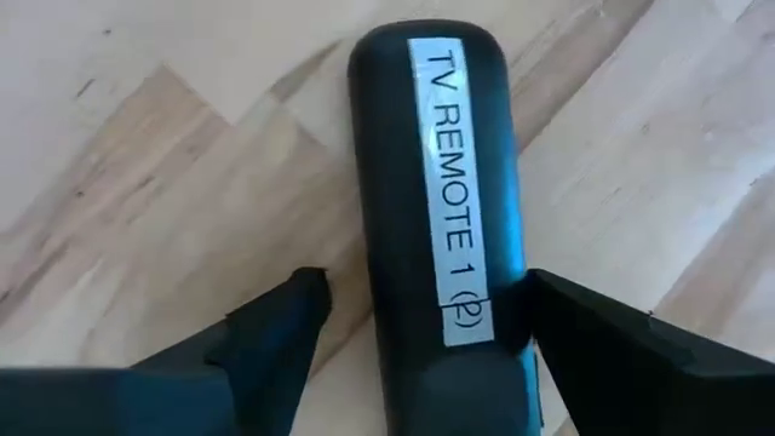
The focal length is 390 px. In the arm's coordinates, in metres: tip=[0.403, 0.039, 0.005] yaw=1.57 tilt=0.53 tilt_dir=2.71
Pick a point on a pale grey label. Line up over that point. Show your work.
Pale grey label: at (437, 53)
Going straight down, the gripper lands at: (426, 289)
Gap right in the image ~ -0.009 m (as if seen from straight overhead; perspective puts the point's pixel right of the landing spot)
Gap up in the image ~ 0.049 m
Image right, in the arm's axes = (cos(yaw), sin(yaw)) = (cos(1.57), sin(1.57)) = (0.001, 1.000)
Image up, in the arm's axes = (-sin(yaw), cos(yaw)) = (-1.000, 0.001)
Move = gap right * image right + gap up * image up = -0.009 * (0.001, 1.000) + 0.049 * (-1.000, 0.001) = (-0.049, -0.009) m
New position = tip + move = (0.403, 0.039) + (-0.049, -0.009) = (0.354, 0.030) m
Distance to move = sqrt((-0.049)**2 + (-0.009)**2) = 0.050 m
Lined up before moving (within 0.02 m)? 0.050 >= 0.02, so no
